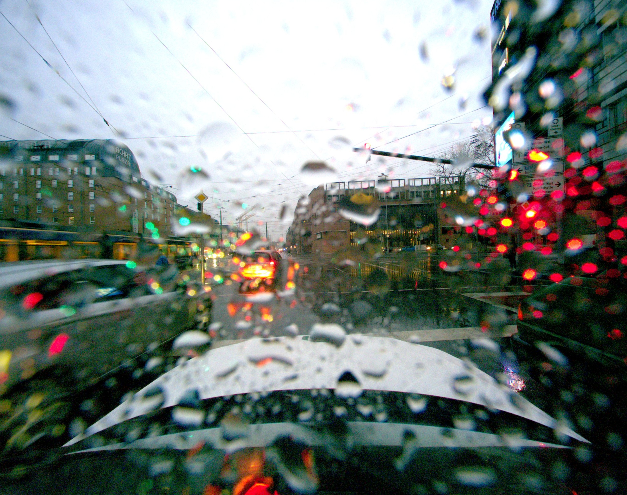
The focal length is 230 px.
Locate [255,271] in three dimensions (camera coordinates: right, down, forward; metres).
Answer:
(-2.55, 1.03, 9.49)

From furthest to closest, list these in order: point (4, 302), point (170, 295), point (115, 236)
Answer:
1. point (115, 236)
2. point (170, 295)
3. point (4, 302)

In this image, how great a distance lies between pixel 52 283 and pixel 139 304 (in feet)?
2.57

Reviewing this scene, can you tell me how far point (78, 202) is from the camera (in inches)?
2059

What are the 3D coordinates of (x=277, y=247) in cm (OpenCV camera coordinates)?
(-168, 5, 972)

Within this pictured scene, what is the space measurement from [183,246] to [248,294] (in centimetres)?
384

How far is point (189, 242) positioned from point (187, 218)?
1068 mm

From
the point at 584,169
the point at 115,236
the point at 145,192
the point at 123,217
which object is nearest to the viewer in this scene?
the point at 145,192

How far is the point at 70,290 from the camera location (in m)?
2.37

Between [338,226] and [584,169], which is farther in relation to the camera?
[338,226]

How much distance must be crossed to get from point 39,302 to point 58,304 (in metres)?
0.31

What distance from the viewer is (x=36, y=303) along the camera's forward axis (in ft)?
7.21

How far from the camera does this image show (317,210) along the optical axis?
73.0 m

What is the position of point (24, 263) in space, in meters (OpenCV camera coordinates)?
(-2.55, 0.15, 2.04)

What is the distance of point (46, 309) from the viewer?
205cm

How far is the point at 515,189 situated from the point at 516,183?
0.30 m

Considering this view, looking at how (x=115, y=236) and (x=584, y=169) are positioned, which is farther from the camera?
(x=115, y=236)

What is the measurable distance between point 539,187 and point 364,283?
10.5 m

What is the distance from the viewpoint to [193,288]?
413cm

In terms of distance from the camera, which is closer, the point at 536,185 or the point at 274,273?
the point at 274,273

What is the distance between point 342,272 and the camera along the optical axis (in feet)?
46.6

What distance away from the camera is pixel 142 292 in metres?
3.08

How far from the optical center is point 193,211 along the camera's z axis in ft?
34.5
